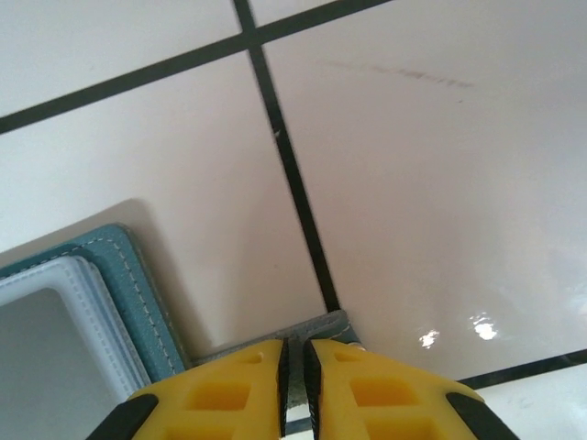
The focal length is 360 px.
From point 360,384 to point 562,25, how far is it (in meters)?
0.091

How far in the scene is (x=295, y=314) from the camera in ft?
0.313

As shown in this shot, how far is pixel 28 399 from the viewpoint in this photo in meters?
0.100

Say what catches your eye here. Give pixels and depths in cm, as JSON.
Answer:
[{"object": "thin grey strip", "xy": [312, 332], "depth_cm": 9.4}]

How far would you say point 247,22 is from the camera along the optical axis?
0.085m

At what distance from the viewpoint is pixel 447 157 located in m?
0.087

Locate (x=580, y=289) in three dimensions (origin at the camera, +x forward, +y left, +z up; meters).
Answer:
(0.091, -0.073, -0.017)

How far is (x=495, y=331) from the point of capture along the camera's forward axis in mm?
94

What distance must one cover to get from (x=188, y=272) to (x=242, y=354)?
0.027 meters

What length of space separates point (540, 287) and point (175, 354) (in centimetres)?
9.6

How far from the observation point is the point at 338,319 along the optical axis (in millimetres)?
94

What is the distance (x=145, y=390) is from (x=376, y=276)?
0.058m

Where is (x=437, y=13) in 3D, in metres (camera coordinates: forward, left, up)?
(0.083, -0.033, 0.049)

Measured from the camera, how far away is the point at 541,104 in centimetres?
8.5

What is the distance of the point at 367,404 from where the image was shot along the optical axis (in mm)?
71
